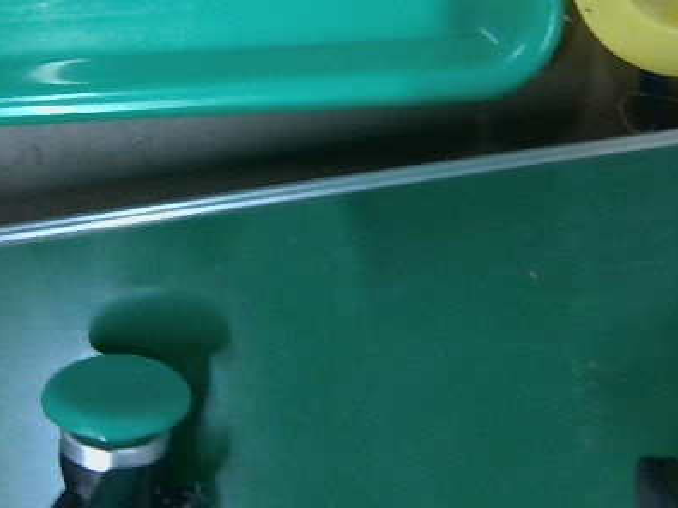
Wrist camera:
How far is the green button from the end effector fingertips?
approx 0.08m
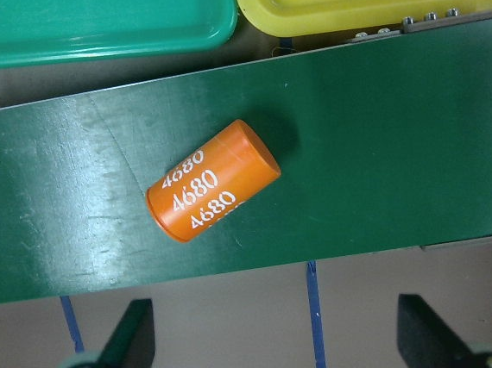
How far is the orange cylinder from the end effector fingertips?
approx 0.10m
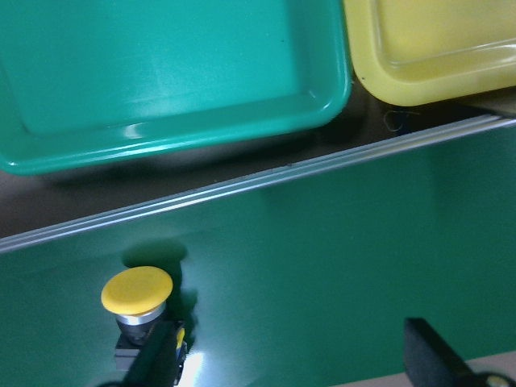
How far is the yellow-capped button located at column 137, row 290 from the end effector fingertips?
approx 0.10m
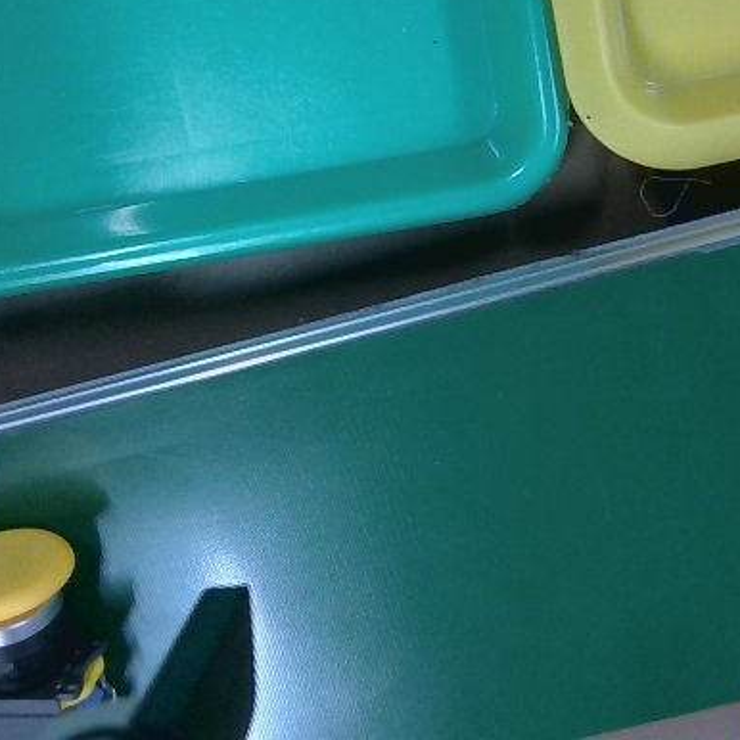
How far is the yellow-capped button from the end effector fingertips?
approx 0.17m
